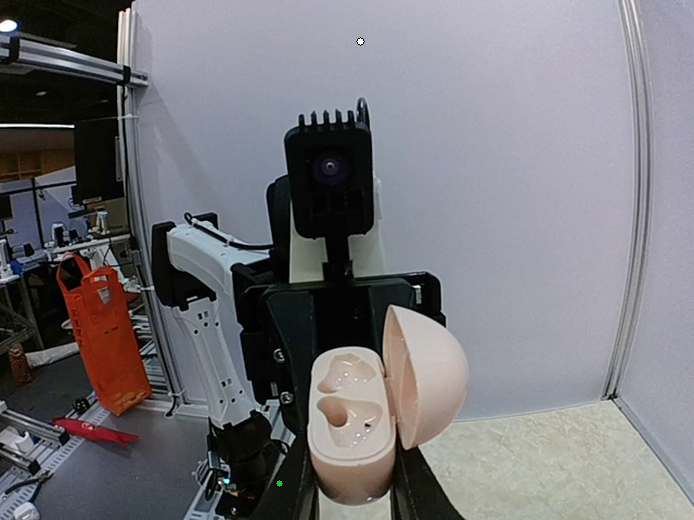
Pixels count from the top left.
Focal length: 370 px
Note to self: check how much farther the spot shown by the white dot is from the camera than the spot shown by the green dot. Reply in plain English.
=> Relative to the camera, the spot shown by the white dot is deeper than the spot shown by the green dot by 0.503 m.
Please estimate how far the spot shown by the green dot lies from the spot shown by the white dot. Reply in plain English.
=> Going straight from the spot shown by the green dot to the spot shown by the white dot covers 0.660 m.
